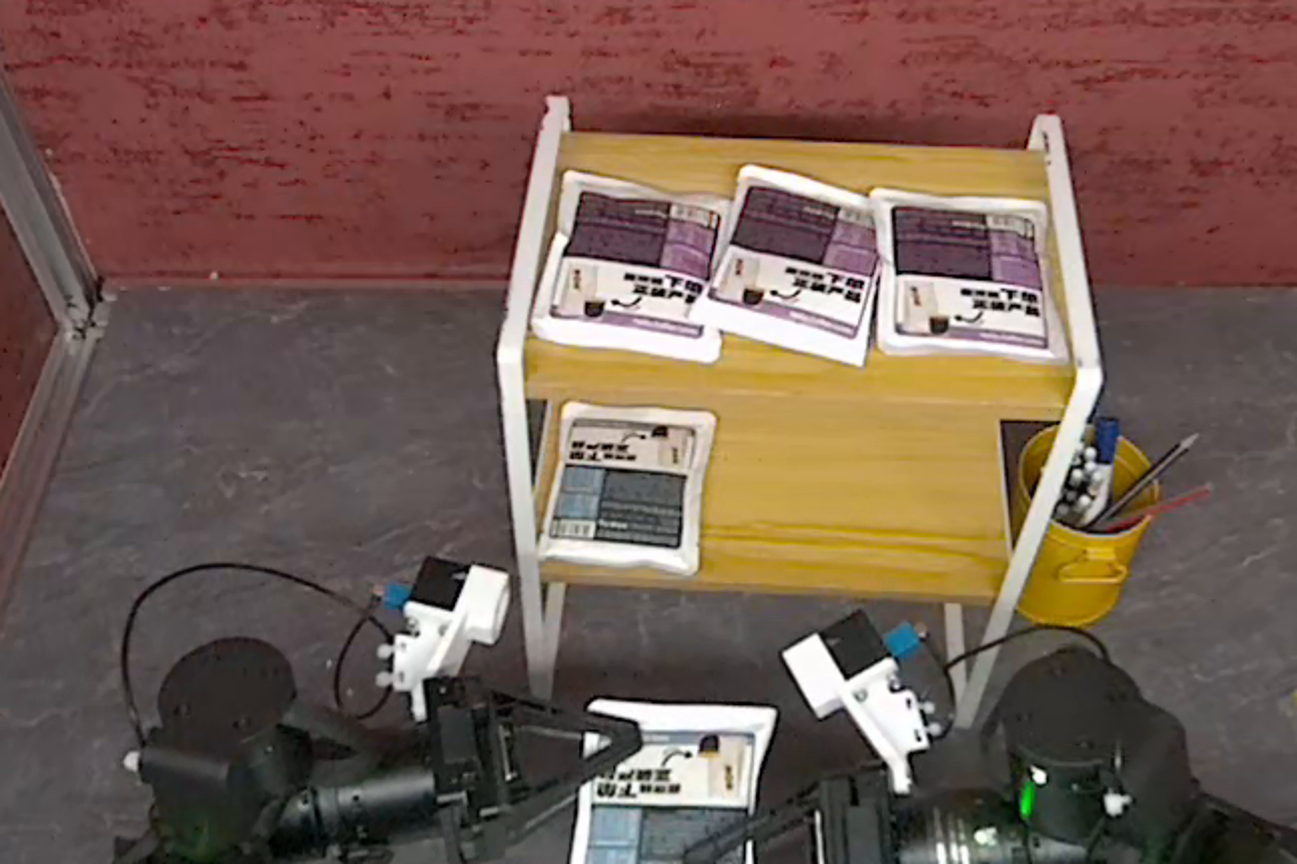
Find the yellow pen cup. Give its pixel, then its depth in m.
(1103, 488), 0.987 m
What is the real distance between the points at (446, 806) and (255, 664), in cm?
10.6
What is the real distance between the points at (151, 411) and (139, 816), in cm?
35.3
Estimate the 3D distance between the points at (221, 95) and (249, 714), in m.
0.655
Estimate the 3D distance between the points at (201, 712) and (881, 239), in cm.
41.2
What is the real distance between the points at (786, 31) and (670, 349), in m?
0.420
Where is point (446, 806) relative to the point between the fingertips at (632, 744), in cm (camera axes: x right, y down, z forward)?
-8.0, 1.2, -7.3
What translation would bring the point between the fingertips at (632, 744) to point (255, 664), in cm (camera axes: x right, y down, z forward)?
-16.1, -5.5, -9.0
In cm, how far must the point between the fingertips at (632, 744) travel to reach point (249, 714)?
19.5
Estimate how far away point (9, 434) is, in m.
1.193
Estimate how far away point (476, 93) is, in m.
1.111
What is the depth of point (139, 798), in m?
0.941
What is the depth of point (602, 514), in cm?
87.5
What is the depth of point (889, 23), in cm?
106.5
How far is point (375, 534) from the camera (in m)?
1.074
